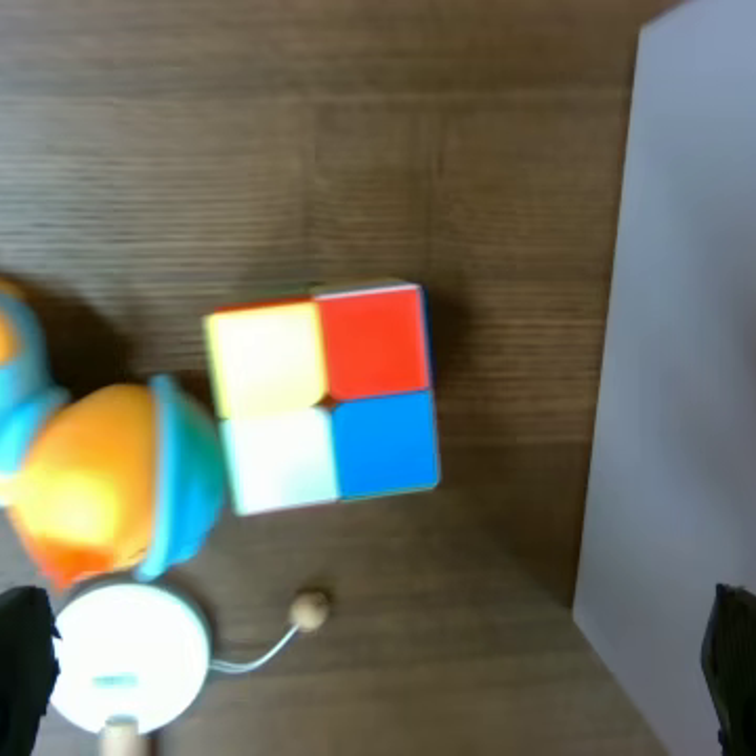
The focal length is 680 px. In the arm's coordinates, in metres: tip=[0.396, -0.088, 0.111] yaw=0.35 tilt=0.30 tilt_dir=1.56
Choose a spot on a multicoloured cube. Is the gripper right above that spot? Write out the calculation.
Multicoloured cube: pixel (320, 355)
Where the gripper would land: (347, 464)
Error right in the image ~ -0.007 m
Error up in the image ~ 0.027 m
Image right, in the arm's axes = (cos(yaw), sin(yaw)) = (cos(0.35), sin(0.35)) = (0.939, 0.343)
Image up, in the arm's axes = (-sin(yaw), cos(yaw)) = (-0.343, 0.939)
Move = error right * image right + error up * image up = -0.007 * (0.939, 0.343) + 0.027 * (-0.343, 0.939) = (-0.016, 0.023) m
Target = tip + move = (0.396, -0.088) + (-0.016, 0.023) = (0.380, -0.065) m
Distance to move = sqrt((-0.016)**2 + 0.023**2) = 0.028 m
Lined up (within 0.02 m)? 0.028 >= 0.02, so no
